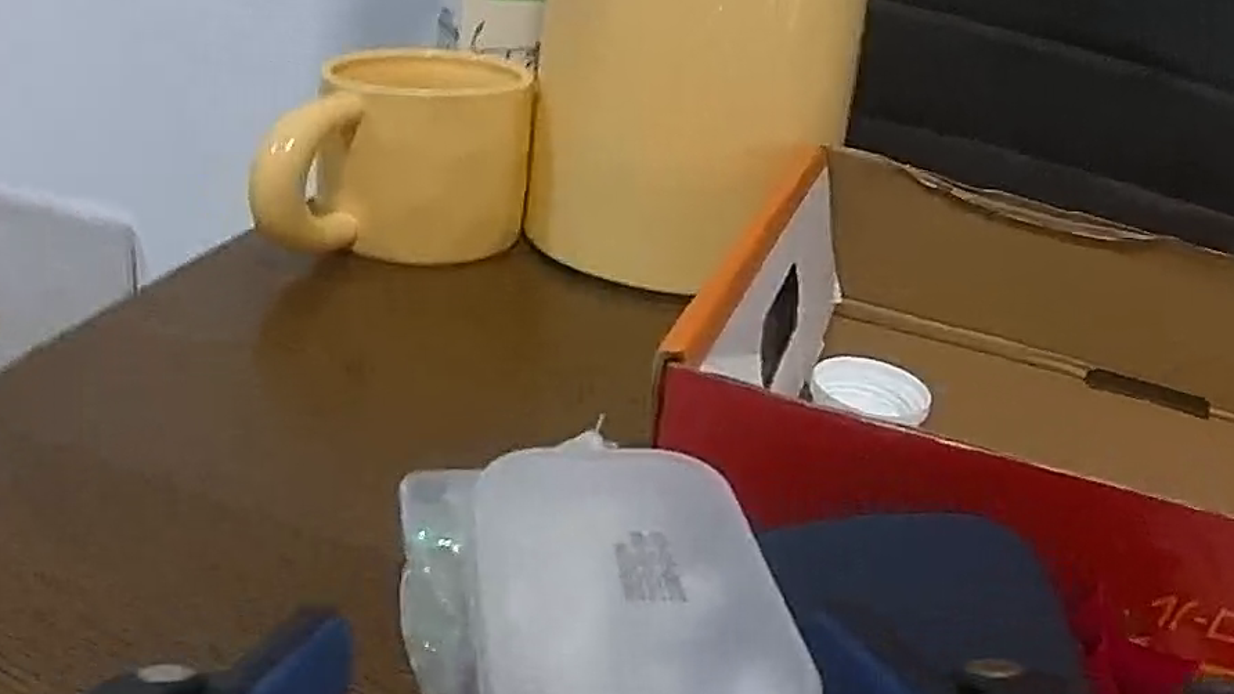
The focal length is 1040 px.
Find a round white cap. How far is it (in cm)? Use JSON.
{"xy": [858, 383], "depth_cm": 33.9}
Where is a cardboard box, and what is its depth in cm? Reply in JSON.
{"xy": [1142, 401], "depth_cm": 38.9}
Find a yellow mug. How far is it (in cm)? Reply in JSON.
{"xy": [412, 140], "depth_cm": 41.5}
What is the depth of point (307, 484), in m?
0.288
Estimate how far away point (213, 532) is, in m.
0.263
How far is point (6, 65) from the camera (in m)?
0.855
